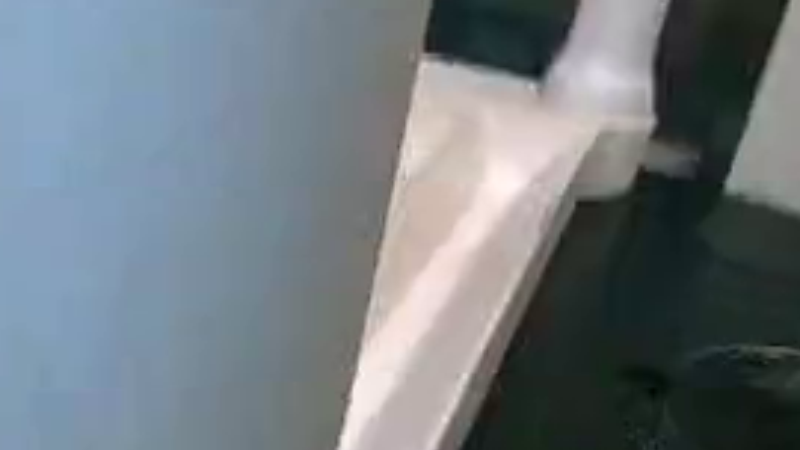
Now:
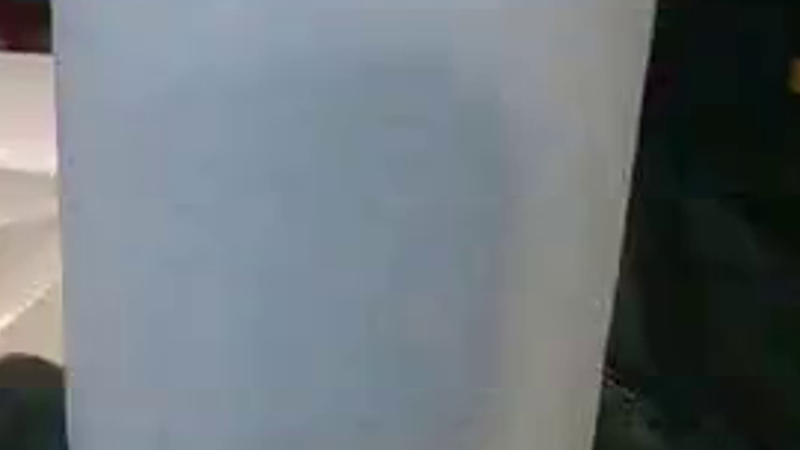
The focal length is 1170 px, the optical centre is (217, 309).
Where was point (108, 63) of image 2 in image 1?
moved
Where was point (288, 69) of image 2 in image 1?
moved
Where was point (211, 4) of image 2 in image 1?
moved
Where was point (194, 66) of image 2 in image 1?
moved
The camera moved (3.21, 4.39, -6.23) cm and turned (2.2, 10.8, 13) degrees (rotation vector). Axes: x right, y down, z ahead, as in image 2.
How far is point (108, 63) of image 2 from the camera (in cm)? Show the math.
Same point in image 1: it moved, so can't triangulate
Depth ≈ 6.8 cm
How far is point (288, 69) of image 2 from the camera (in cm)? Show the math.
Same point in image 1: it moved, so can't triangulate
Depth ≈ 6.2 cm
